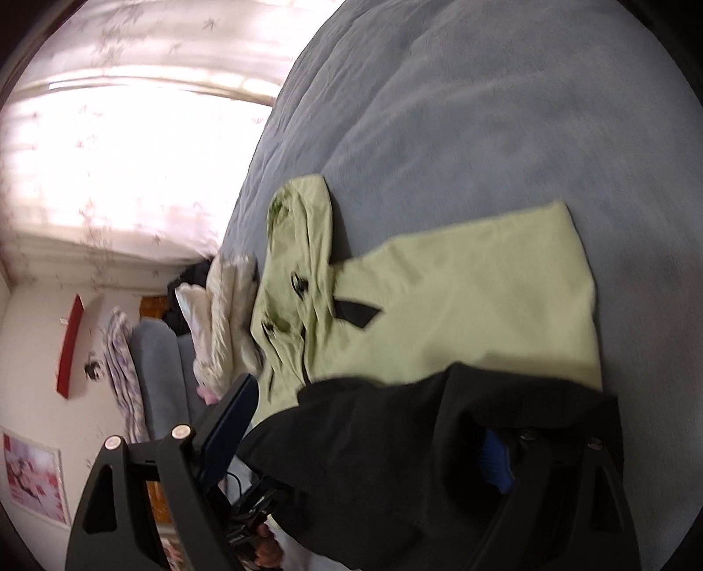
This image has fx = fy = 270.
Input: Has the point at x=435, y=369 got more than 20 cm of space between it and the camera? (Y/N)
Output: N
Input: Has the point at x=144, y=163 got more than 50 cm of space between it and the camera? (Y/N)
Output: Y
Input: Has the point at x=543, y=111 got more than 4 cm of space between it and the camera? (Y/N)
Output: Y
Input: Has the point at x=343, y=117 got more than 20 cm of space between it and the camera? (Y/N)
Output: Y
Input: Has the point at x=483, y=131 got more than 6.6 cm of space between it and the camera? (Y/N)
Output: Y
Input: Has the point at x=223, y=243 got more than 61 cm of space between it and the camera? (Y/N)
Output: Y
